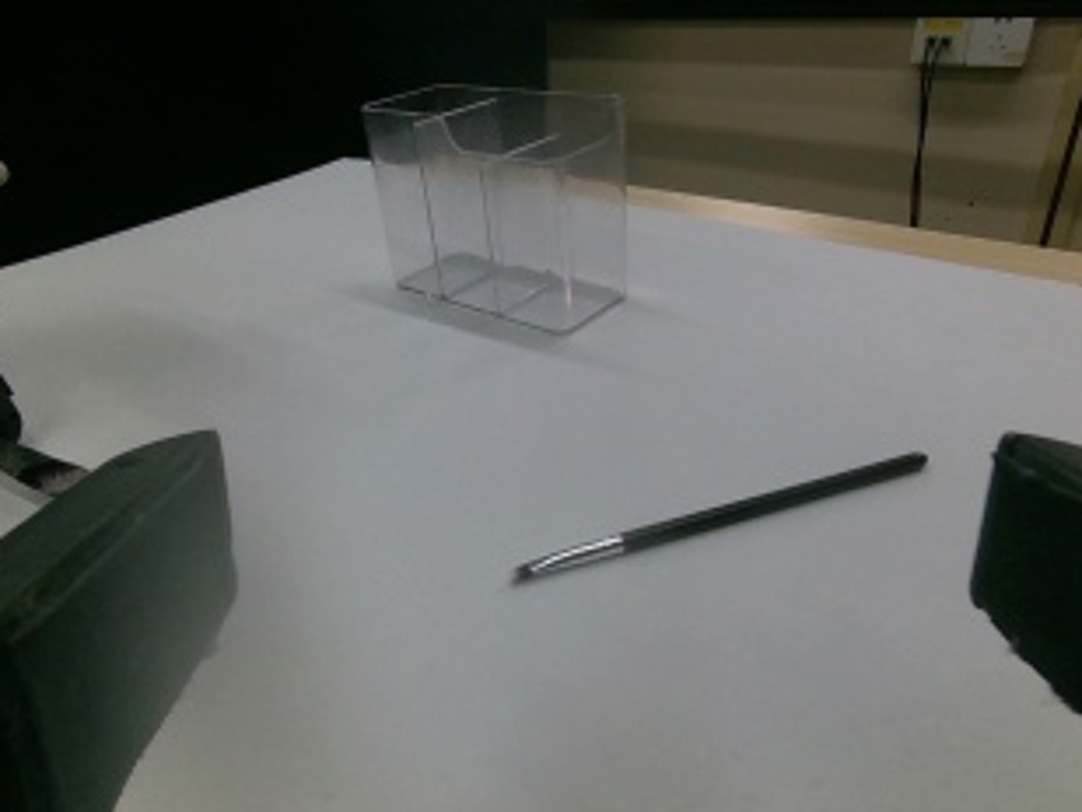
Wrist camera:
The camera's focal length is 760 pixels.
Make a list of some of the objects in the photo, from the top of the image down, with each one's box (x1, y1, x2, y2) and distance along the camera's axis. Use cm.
white wall outlet: [963, 18, 1033, 66]; 122.0 cm
white wall outlet: [910, 18, 970, 66]; 124.5 cm
clear plastic organizer: [361, 84, 627, 332]; 34.9 cm

